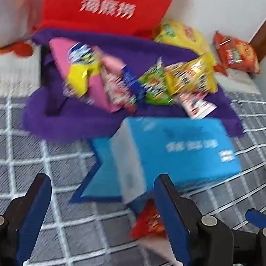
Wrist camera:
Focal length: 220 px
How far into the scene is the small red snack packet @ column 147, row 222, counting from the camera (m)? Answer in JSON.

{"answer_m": 0.226}

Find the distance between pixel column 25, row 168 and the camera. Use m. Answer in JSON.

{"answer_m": 0.220}

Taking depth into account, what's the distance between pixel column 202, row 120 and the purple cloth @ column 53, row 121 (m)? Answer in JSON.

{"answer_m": 0.189}

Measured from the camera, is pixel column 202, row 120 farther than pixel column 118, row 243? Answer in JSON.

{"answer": true}

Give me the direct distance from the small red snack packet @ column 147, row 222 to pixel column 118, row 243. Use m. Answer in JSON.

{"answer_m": 0.039}

